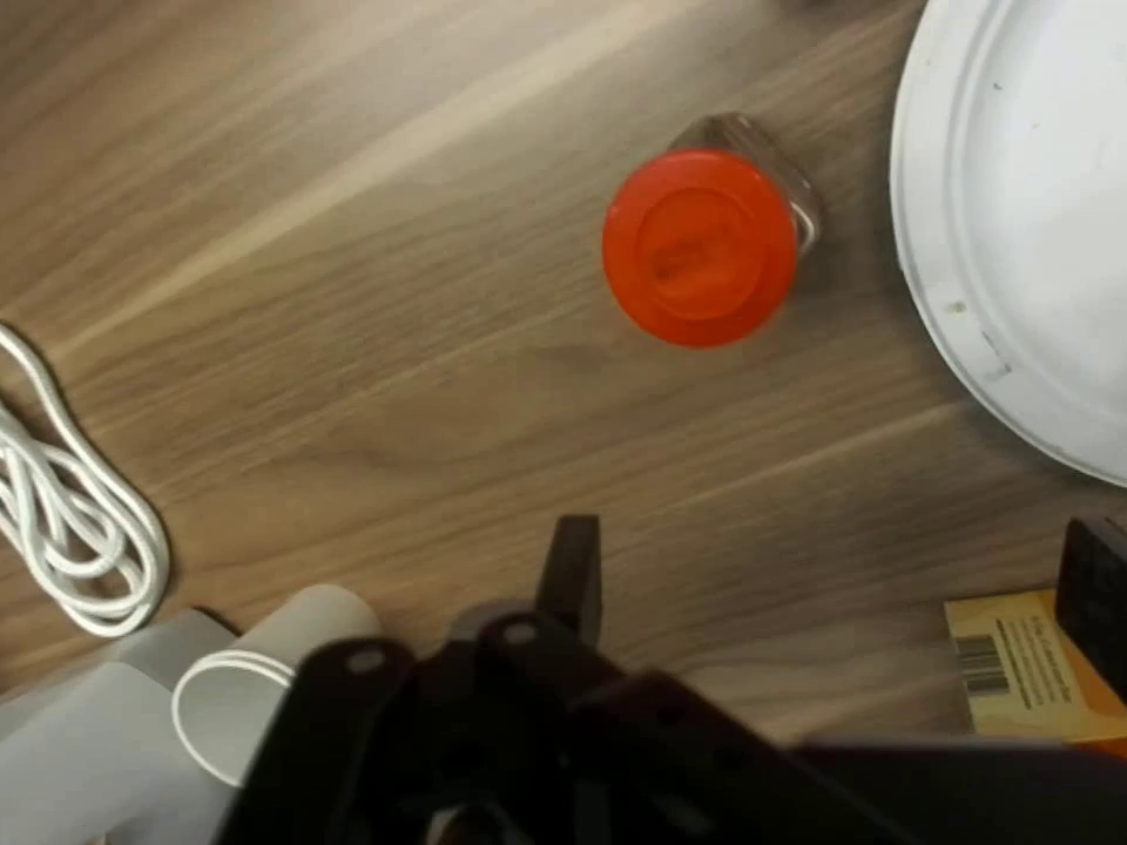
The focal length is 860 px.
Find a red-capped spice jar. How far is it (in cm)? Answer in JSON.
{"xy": [716, 215], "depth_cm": 18.6}
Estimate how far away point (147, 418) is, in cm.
35.9
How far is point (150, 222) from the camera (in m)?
0.327
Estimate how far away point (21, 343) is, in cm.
35.3
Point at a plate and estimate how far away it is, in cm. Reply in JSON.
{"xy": [1118, 124], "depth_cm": 26.2}
